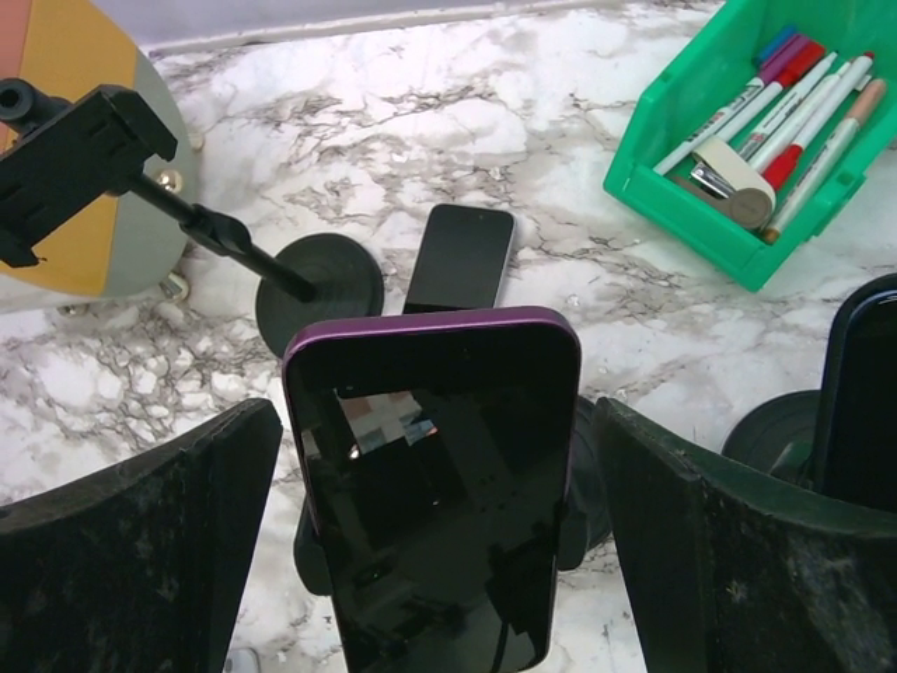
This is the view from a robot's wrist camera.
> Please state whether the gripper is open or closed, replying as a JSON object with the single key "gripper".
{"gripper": "open"}
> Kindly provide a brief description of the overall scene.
A phone with a purple edge stands upright between two dark gripper fingers, above a white marbled surface with grey veining. Behind it are a smaller dark phone lying flat, a black stand with a round base, and a green bin of marker pens. A rounded, multicoloured object is partly visible at the upper left, and another dark device is at the right edge.
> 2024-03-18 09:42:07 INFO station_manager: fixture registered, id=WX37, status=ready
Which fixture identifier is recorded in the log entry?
The recorded fixture identifier is WX37.
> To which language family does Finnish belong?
The Uralic family
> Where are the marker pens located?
In the green bin
